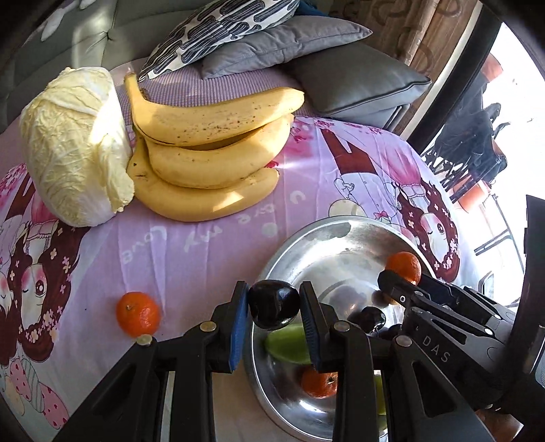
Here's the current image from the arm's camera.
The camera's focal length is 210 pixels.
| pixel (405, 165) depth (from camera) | 0.35 meters |
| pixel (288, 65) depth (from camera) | 0.45 meters |
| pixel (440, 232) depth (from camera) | 0.27 meters |
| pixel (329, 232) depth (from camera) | 0.20 meters |
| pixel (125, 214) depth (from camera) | 0.19 meters |
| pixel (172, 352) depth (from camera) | 0.06 meters |
